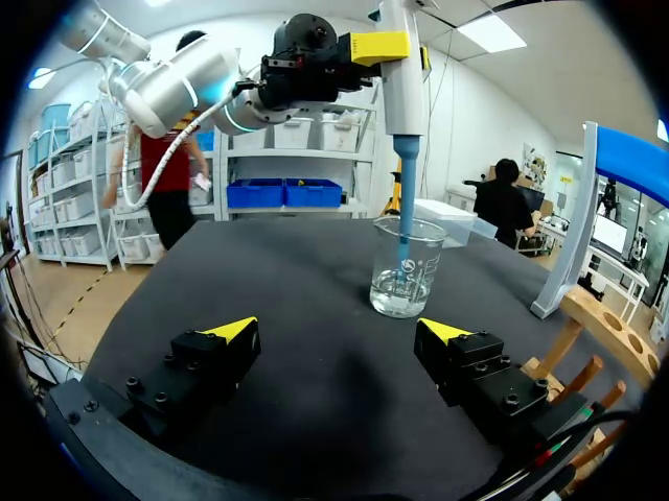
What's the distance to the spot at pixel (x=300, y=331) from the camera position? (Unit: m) about 0.168 m
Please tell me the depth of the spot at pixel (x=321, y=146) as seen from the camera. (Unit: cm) about 160.1 cm
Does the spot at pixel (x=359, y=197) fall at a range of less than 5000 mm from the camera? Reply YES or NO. YES
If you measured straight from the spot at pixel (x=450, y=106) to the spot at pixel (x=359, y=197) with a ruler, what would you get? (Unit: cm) about 172.2 cm
